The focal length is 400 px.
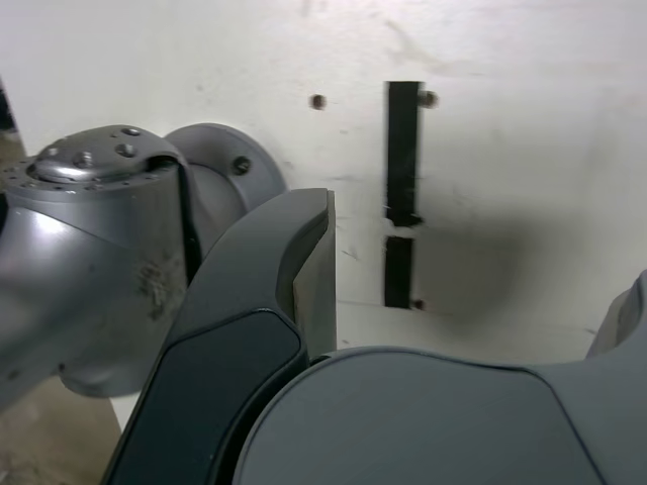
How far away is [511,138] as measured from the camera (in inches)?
8.37

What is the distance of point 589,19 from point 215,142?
0.690 ft

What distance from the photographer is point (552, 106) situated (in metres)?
0.201

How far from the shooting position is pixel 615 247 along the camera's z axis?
222mm

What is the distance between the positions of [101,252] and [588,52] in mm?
242

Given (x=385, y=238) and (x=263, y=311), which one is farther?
(x=385, y=238)

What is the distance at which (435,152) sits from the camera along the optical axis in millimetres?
226

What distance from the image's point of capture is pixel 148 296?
187 millimetres

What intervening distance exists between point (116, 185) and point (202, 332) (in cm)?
11.7

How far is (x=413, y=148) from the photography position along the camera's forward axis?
22.9 centimetres

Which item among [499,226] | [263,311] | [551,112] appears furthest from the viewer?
[499,226]

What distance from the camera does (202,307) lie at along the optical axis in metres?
0.078

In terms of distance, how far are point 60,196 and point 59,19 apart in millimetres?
182

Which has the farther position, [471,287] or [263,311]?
[471,287]

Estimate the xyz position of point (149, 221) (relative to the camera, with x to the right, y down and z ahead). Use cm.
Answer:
(-7.7, -0.9, 17.6)

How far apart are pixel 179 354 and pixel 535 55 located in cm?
21.3

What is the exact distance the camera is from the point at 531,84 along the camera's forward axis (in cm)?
19.9

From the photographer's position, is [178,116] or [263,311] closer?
[263,311]

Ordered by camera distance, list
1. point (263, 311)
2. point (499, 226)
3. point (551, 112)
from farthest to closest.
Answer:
point (499, 226)
point (551, 112)
point (263, 311)

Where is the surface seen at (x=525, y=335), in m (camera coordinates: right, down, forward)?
(0.136, 0.062, 0.260)

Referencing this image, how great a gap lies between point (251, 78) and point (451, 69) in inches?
4.55

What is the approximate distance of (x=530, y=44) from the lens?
0.192 metres

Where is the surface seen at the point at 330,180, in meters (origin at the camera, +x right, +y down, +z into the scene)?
(0.006, -0.040, 0.250)
